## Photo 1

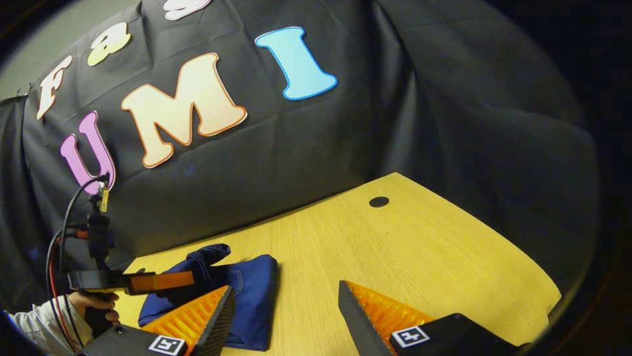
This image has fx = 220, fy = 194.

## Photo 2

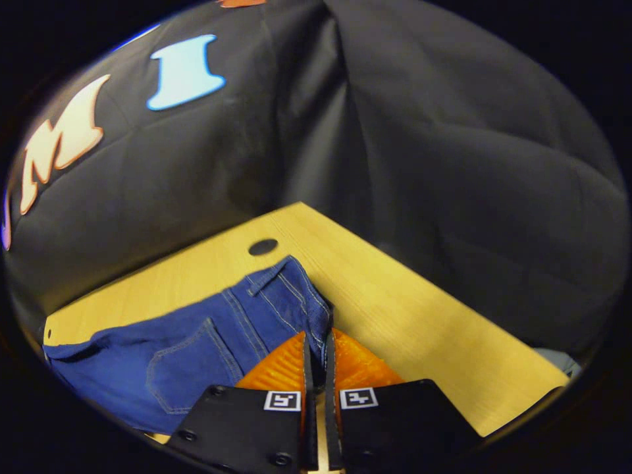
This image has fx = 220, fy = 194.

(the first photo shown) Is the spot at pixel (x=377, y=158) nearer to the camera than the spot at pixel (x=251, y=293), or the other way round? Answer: The nearer one is the spot at pixel (x=251, y=293).
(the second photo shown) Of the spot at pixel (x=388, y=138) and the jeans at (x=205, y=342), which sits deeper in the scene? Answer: The spot at pixel (x=388, y=138) is deeper.
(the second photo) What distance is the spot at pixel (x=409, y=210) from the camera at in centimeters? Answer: I'd estimate 58.3 centimeters.
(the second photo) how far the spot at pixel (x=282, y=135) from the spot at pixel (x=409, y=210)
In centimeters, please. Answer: That's roughly 42.9 centimeters.
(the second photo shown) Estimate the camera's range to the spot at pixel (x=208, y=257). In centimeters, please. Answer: Roughly 37.4 centimeters from the viewpoint.
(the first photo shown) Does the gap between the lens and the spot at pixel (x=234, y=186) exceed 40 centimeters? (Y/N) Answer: Y
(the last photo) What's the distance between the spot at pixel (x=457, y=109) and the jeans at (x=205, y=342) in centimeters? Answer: My estimate is 68.1 centimeters.
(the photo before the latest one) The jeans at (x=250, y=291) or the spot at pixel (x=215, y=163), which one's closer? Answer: The jeans at (x=250, y=291), by the look of it.
